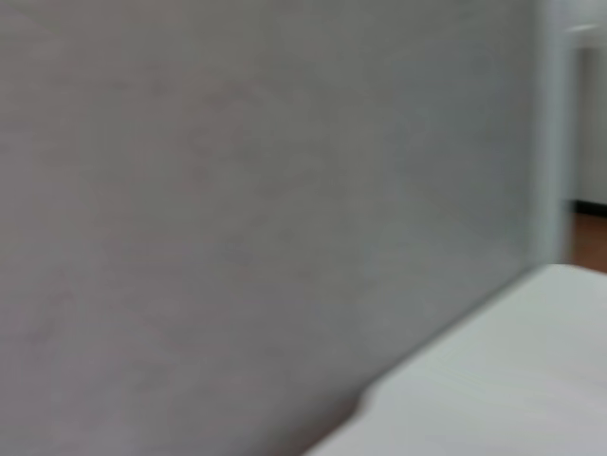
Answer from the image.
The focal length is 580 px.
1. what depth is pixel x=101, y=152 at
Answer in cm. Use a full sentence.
The camera sees pixel x=101, y=152 at a depth of 46 centimetres.
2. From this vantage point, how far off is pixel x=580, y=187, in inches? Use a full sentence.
The estimated depth of pixel x=580, y=187 from the camera is 104 inches.
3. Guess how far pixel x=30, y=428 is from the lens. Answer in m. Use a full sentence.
The z-distance from the camera to pixel x=30, y=428 is 0.47 metres.
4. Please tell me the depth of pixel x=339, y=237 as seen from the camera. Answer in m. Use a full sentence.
The camera is separated from pixel x=339, y=237 by 0.65 metres.
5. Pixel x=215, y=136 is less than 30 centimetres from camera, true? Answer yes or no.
No.
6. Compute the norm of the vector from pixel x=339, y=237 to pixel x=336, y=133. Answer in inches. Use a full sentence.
Pixel x=339, y=237 and pixel x=336, y=133 are 5 inches apart.
